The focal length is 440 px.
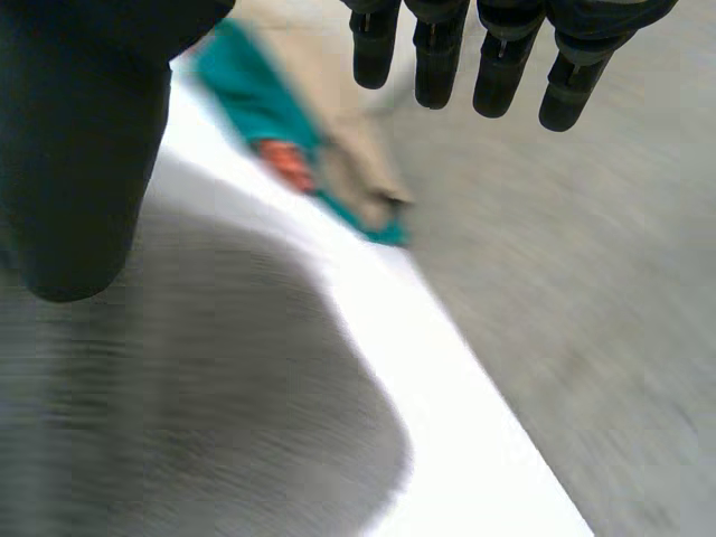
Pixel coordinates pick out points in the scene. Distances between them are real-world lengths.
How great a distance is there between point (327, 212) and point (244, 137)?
0.452 ft

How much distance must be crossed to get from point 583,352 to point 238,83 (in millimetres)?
557

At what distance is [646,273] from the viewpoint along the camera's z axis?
22.12 inches

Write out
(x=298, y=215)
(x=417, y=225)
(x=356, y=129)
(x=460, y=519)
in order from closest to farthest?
(x=460, y=519) < (x=298, y=215) < (x=356, y=129) < (x=417, y=225)

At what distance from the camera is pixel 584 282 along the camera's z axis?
0.60m

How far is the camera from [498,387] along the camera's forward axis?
2.075 feet

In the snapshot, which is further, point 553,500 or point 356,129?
point 356,129

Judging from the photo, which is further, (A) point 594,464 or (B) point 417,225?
(B) point 417,225

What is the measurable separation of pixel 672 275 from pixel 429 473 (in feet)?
1.41

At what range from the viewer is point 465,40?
0.82m

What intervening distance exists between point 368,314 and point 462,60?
1.959ft

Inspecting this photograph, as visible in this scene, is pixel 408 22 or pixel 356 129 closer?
pixel 356 129

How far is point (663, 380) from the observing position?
1.718ft

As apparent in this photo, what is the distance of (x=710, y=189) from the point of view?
0.54m

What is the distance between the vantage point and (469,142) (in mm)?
764

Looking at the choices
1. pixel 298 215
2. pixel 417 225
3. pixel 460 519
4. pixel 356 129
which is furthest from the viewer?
pixel 417 225

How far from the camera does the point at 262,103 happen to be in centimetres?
52.4

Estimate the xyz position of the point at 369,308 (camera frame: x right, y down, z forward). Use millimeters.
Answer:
(16, 45, 458)

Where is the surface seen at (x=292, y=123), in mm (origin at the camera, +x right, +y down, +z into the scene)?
(-73, -168, 522)

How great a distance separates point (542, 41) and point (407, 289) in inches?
19.05

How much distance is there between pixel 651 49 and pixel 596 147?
0.15 meters

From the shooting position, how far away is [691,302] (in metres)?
0.53

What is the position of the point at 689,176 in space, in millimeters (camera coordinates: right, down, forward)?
(431, -114, 560)
